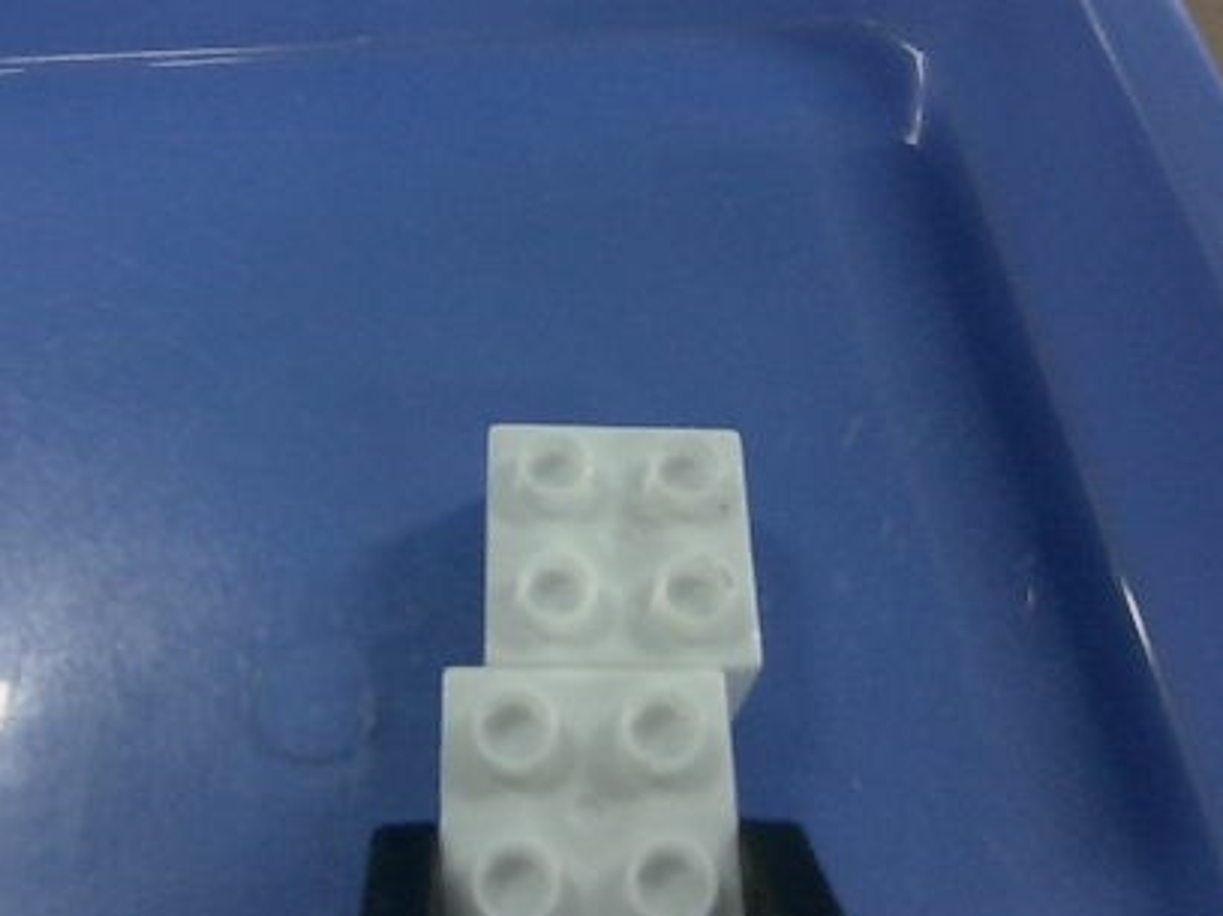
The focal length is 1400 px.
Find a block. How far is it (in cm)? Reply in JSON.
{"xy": [587, 800], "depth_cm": 14.8}
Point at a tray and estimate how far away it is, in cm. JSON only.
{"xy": [61, 229], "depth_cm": 21.6}
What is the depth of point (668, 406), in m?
0.201
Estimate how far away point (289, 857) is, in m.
0.166
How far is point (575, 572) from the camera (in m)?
0.163
